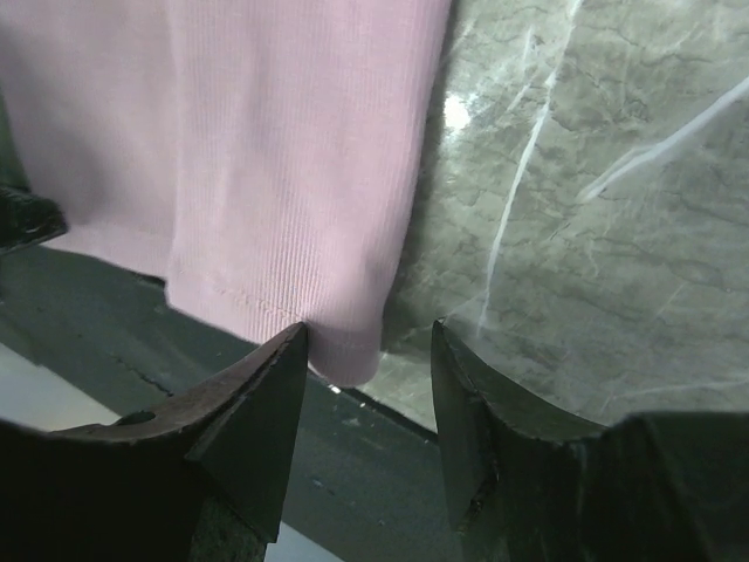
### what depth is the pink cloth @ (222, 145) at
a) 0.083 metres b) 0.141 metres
b

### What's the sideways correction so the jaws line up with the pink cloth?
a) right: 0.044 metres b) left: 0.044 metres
b

